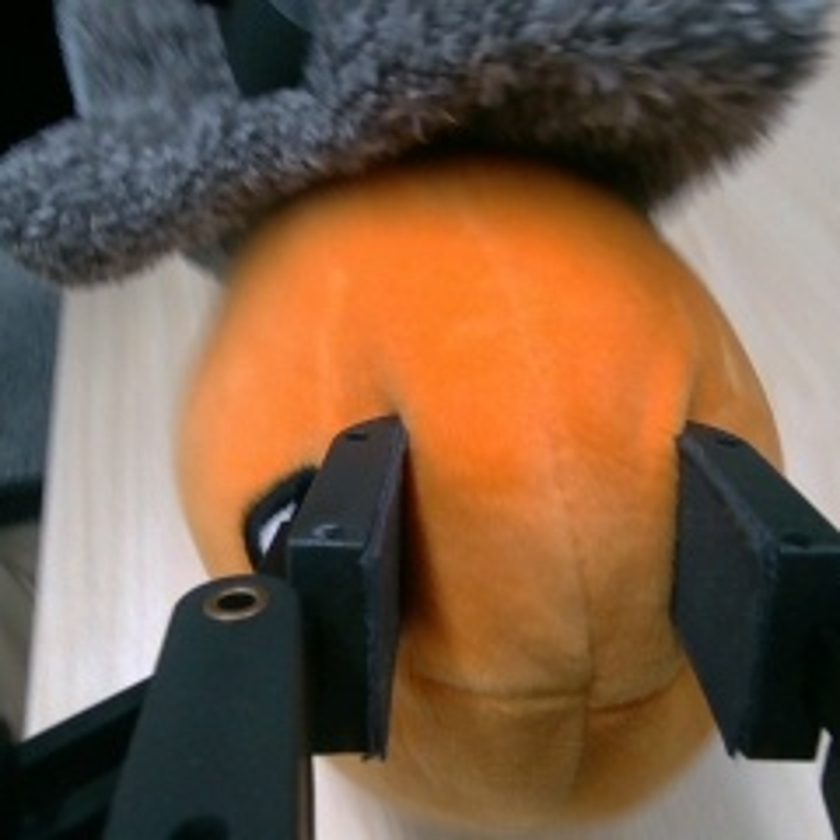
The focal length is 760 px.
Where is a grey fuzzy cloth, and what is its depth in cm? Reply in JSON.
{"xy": [631, 89], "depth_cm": 10.3}
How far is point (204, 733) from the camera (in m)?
0.053
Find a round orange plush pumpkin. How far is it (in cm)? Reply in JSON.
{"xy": [460, 295], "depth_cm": 10.7}
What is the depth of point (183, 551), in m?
0.222
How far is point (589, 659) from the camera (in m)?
0.084
